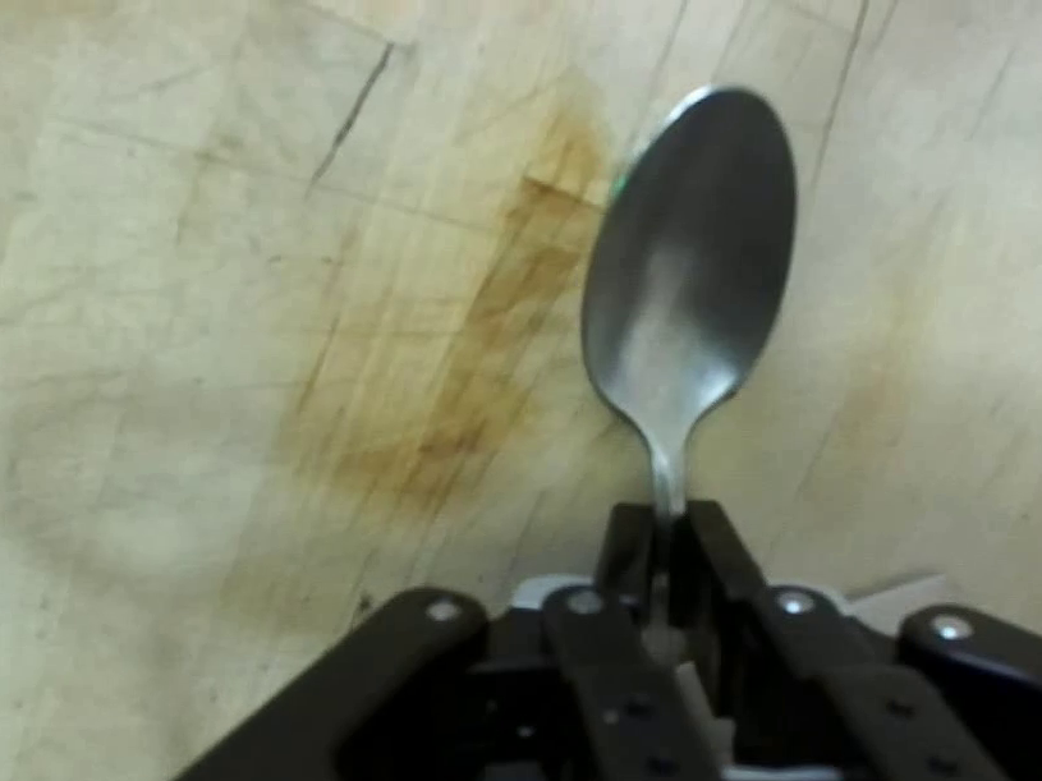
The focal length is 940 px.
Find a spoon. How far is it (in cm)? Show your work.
Pixel: (694, 244)
Edges: (582, 318), (746, 376)
Size in the image = sqrt((746 - 582)**2 + (376 - 318)**2) = 174 px
Actual size ~ 2.9 cm
Depth = focal length * actual size / size in the image = 940 * 2.9 / 174 = 15.7 cm
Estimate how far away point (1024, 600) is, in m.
0.19
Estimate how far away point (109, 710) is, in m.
0.16
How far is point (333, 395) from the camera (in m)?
0.15
